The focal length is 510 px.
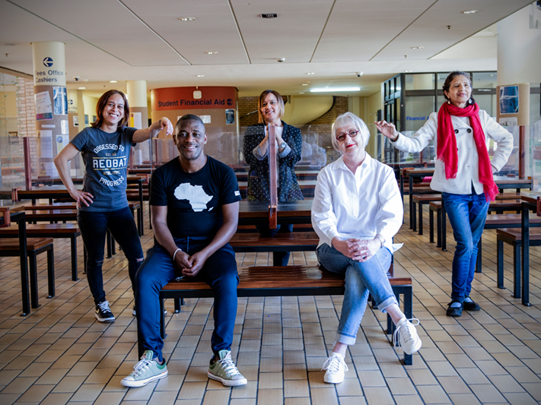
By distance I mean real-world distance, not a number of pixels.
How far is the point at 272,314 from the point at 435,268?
1911 mm

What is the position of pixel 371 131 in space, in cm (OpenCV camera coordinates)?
(152, -107, 766)

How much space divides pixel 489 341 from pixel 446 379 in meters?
0.61

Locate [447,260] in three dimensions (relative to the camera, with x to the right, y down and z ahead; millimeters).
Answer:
(1754, 572, 5046)

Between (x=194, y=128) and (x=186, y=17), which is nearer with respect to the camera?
(x=194, y=128)

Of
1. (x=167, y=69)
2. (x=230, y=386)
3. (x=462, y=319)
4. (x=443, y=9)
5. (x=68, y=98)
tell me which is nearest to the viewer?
(x=230, y=386)

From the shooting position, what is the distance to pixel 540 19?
9.15m

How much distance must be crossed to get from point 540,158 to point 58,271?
463cm

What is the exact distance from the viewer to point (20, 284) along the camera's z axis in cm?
447

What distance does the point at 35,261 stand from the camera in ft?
12.4

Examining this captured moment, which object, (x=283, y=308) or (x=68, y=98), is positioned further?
(x=68, y=98)

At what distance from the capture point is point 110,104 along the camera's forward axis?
10.8ft

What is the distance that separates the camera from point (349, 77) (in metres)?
15.0

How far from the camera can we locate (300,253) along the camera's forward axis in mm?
5716

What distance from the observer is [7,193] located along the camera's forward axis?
5300 mm

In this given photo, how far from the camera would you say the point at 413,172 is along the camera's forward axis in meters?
6.90

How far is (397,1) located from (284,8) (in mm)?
1435

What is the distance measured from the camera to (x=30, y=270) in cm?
379

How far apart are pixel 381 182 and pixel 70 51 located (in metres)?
8.45

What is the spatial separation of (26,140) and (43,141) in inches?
29.7

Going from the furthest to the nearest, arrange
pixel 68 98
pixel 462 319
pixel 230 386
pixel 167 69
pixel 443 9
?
pixel 68 98 > pixel 167 69 > pixel 443 9 > pixel 462 319 > pixel 230 386

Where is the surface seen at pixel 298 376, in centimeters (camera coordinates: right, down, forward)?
(14, 87, 255)

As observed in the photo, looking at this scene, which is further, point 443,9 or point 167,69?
point 167,69
